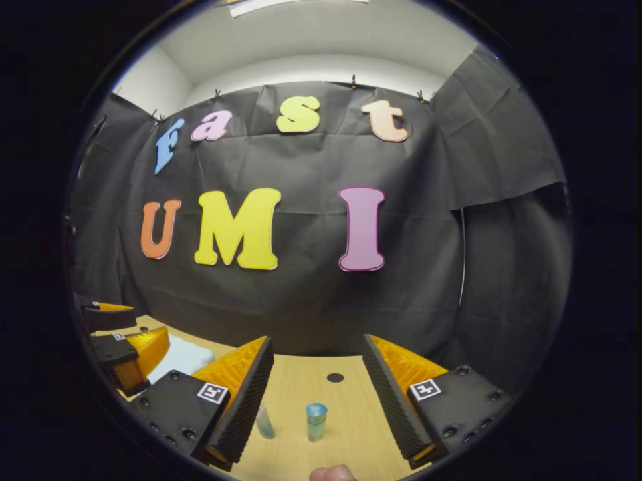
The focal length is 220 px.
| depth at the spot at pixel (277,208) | 0.763 meters |
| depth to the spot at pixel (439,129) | 0.844 meters |
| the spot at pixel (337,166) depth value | 0.777 meters |
